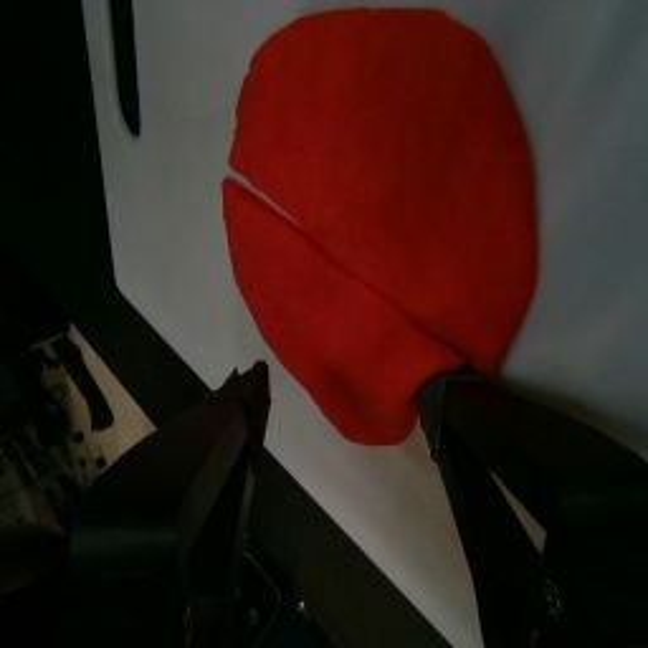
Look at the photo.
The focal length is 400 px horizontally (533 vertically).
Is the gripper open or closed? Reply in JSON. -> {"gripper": "open"}
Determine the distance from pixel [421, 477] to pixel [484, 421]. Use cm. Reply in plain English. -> approx 6.9 cm
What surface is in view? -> A white board with a slot near one edge, seen in dim light.
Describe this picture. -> A dark two-fingered gripper reaches over a white board where a flat, rounded red piece lies with a slit or fold across it.
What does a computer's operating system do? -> It manages the computer's hardware and lets other programs run.
